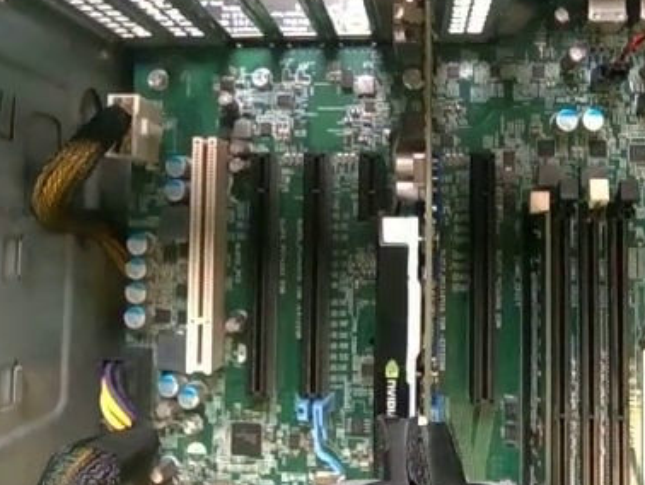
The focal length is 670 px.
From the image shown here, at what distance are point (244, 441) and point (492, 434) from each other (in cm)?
9.1

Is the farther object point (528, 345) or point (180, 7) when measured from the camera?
point (528, 345)

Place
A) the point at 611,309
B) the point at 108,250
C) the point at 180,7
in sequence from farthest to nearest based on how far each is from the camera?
the point at 108,250 > the point at 611,309 > the point at 180,7

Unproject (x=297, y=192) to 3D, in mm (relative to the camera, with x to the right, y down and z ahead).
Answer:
(-9, -19, 255)

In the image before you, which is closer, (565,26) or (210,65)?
(565,26)

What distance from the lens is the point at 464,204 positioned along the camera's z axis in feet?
0.808

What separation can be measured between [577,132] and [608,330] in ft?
0.238

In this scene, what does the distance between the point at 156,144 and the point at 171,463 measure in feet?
0.393

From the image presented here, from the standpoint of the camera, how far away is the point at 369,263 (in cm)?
25.2

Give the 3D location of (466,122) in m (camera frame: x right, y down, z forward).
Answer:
(0.054, -0.045, 0.246)

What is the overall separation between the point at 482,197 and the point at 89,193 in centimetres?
14.3

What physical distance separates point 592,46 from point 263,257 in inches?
5.74

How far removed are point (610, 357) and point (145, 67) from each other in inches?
8.10

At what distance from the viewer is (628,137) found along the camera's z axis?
9.36 inches

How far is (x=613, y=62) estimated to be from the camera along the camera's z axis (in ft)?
0.739

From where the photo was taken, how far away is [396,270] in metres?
0.179

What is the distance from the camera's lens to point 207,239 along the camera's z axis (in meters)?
0.249

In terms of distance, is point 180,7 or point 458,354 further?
point 458,354

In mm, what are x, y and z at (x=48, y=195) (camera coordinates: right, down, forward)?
(-79, -14, 199)

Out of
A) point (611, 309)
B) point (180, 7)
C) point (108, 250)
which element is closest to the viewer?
point (180, 7)

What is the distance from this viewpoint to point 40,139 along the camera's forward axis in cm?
21.9

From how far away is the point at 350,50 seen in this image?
25.2 centimetres

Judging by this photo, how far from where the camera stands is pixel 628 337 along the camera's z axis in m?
0.237
